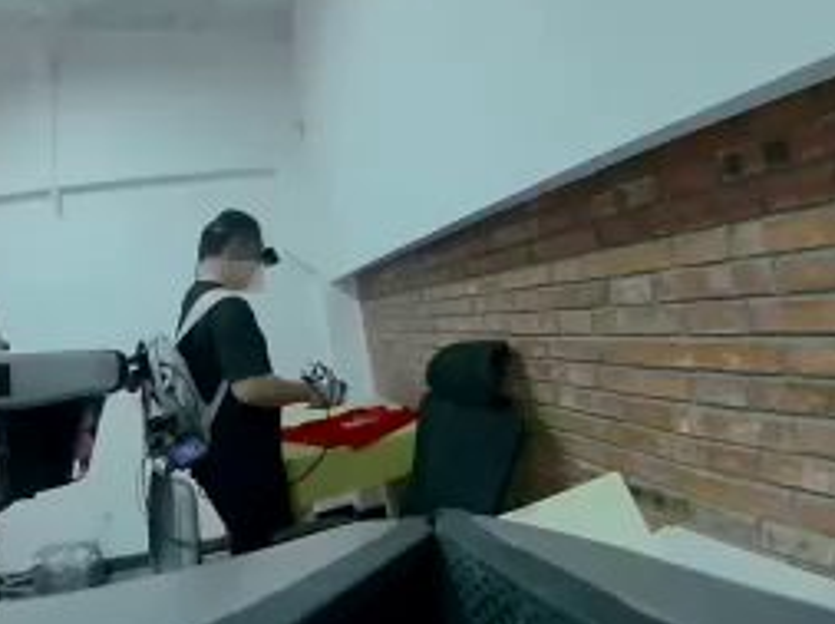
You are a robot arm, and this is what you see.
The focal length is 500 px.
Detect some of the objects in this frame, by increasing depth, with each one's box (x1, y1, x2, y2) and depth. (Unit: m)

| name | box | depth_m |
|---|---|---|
| black office chair | [403, 340, 525, 515] | 1.302 |
| black cap | [198, 208, 277, 267] | 1.778 |
| red tray | [284, 406, 416, 449] | 1.987 |

